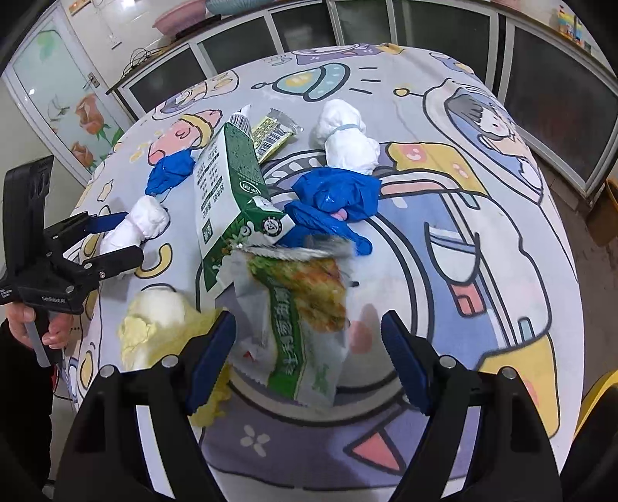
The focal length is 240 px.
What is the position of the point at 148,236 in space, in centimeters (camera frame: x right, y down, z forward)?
(-16.3, -1.4, 20.0)

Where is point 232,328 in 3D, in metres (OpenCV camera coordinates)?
(-0.037, 0.038, 0.107)

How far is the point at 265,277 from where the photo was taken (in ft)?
0.353

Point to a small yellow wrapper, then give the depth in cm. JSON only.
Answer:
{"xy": [274, 133], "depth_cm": 20.3}

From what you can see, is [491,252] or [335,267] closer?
[335,267]

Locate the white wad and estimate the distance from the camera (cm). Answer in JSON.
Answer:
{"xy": [143, 224], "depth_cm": 18.8}

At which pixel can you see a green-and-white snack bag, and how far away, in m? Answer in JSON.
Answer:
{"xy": [305, 316], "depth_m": 0.109}

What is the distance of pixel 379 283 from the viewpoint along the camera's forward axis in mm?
141

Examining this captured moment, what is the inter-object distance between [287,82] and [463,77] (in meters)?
0.304

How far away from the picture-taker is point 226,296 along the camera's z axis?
0.159 meters

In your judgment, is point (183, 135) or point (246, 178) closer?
point (246, 178)

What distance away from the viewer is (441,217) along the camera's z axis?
15.1 centimetres

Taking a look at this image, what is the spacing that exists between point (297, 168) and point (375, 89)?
18.5 cm

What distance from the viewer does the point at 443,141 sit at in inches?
7.23

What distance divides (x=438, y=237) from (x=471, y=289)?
0.140 feet

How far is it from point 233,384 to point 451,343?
13.3 centimetres

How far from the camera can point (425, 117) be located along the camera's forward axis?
208mm

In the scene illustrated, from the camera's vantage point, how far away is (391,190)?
0.171 meters

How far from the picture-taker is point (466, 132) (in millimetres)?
184

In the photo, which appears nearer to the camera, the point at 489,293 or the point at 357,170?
the point at 489,293
